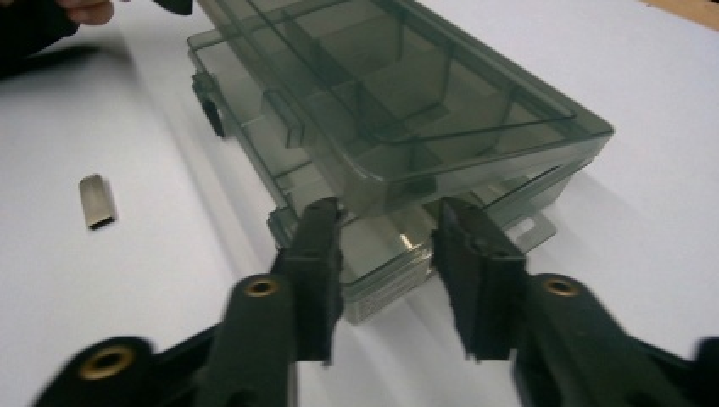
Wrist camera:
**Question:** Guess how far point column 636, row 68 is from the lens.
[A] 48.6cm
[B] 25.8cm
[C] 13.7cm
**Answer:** B

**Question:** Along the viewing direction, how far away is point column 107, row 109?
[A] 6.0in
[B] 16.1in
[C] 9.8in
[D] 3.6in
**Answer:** C

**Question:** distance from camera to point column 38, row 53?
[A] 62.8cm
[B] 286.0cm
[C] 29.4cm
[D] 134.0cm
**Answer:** C

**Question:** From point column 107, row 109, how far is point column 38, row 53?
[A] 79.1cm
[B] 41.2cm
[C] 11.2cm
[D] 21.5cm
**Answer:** C

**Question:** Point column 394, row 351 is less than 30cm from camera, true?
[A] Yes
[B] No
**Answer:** A

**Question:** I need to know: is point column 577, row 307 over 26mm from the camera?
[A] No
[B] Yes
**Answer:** B

